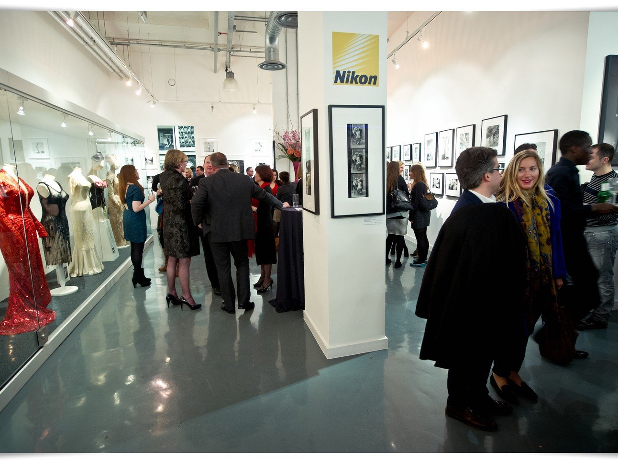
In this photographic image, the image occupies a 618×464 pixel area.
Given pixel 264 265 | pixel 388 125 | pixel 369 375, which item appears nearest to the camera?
pixel 369 375

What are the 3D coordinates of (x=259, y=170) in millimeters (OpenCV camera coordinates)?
(-684, -847, 4929)

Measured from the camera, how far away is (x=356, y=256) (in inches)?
115

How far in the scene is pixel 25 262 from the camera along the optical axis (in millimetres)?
3167

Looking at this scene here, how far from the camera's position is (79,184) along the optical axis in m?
4.57

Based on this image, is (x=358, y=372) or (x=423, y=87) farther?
(x=423, y=87)

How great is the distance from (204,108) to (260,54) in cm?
231

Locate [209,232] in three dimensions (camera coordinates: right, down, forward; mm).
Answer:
(-1126, 7, 4027)

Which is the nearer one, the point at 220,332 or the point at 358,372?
the point at 358,372

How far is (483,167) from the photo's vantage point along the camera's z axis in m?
2.00

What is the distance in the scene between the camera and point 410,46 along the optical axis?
7.22 meters

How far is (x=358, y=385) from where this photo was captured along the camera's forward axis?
2.57 m

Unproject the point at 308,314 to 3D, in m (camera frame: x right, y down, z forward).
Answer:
(0.00, 0.84, 3.62)

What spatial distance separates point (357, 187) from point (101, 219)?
4.38 m

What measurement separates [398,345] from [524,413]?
1.09 meters

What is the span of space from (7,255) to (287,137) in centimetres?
457

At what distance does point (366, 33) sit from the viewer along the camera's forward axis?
2.64 meters

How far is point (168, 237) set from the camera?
4002mm

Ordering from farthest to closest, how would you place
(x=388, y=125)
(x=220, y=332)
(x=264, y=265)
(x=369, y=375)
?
(x=388, y=125), (x=264, y=265), (x=220, y=332), (x=369, y=375)

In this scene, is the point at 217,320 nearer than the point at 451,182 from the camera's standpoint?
Yes

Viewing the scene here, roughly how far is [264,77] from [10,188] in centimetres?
928

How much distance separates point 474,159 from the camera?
2.02m

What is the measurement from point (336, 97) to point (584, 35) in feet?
9.00
